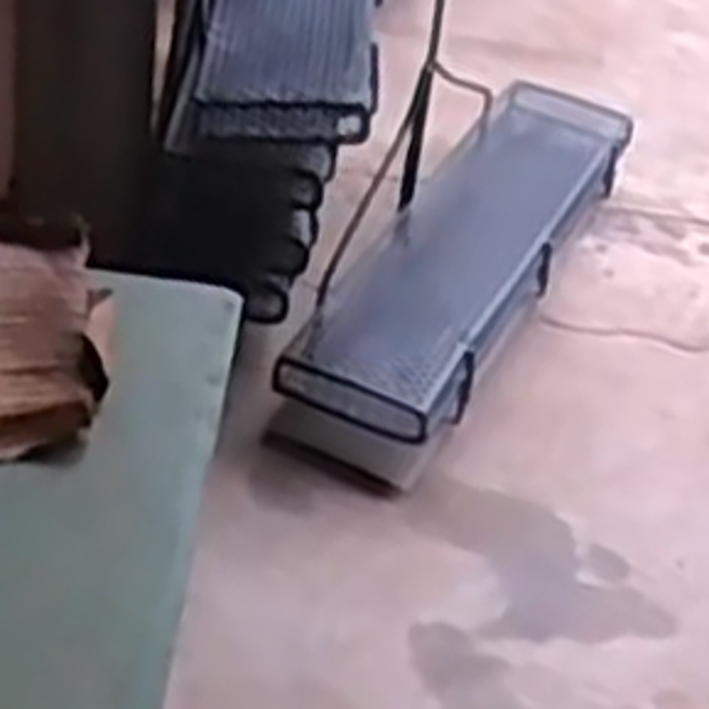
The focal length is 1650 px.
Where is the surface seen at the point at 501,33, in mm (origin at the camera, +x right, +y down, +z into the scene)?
(212, -462, 2344)

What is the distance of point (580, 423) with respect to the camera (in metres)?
1.59

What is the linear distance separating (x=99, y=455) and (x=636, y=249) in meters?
1.27

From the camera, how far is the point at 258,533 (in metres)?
1.43

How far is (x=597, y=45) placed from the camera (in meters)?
2.45

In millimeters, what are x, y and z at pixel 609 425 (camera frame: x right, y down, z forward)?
(245, 67, 1604)

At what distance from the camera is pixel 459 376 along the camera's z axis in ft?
5.00

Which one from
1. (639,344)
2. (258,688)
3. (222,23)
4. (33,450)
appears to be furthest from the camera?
(639,344)

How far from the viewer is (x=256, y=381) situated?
1588 millimetres

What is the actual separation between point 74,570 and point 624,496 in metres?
1.01

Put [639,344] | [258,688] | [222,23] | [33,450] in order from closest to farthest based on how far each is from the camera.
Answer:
[33,450], [258,688], [222,23], [639,344]

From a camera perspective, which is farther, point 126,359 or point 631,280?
point 631,280

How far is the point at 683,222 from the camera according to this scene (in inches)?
75.57

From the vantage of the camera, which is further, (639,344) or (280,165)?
(639,344)

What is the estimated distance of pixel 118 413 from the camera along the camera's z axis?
25.43 inches

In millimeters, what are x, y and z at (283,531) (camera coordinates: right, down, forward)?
(-61, 150, 1434)

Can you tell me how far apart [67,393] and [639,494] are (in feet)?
3.21

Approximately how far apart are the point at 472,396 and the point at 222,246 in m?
0.28

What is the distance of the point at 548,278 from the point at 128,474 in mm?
1134

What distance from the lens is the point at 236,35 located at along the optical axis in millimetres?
1440

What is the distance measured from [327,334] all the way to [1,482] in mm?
916

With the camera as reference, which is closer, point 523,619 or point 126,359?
point 126,359

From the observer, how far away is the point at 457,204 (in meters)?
1.97
